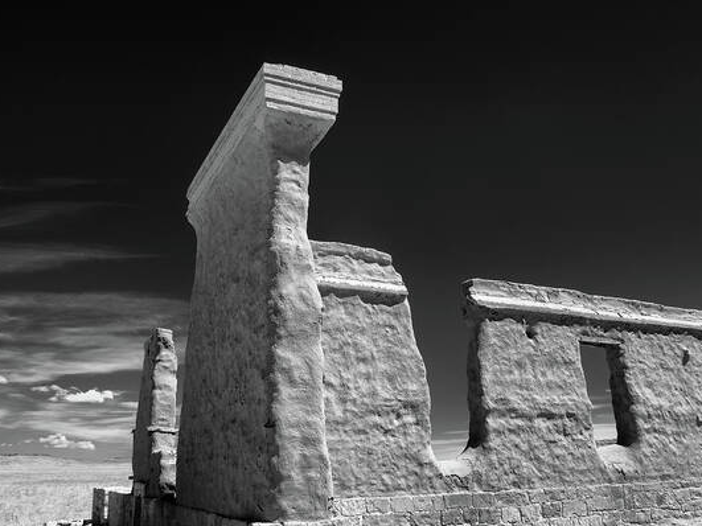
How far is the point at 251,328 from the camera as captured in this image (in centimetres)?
636

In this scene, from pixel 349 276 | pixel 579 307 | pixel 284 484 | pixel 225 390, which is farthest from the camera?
pixel 579 307

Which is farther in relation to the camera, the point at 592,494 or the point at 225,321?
the point at 592,494

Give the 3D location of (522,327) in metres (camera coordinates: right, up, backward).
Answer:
(2.60, -0.97, -10.11)

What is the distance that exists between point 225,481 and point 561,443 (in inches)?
215

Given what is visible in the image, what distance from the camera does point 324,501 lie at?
5502mm

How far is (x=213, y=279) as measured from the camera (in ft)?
26.2

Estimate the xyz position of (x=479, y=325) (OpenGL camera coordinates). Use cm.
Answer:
(188, -92, -978)

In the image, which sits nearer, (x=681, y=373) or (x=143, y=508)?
(x=143, y=508)

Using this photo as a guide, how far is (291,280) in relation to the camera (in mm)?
5953

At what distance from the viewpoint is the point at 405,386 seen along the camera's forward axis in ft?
28.5

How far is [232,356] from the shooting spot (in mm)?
6895

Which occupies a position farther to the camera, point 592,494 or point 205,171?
point 592,494

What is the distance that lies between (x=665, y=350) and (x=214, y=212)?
841 cm

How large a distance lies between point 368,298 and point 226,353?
2412 millimetres

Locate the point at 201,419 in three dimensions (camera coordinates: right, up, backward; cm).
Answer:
(-172, -181, -772)

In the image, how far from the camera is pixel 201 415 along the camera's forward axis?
25.4 ft

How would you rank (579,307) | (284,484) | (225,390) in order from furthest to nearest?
1. (579,307)
2. (225,390)
3. (284,484)

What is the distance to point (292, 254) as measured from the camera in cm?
605

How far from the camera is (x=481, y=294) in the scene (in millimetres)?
9979

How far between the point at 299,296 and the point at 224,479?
6.86 feet

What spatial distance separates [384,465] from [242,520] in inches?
109

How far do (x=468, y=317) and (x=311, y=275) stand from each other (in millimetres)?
4420
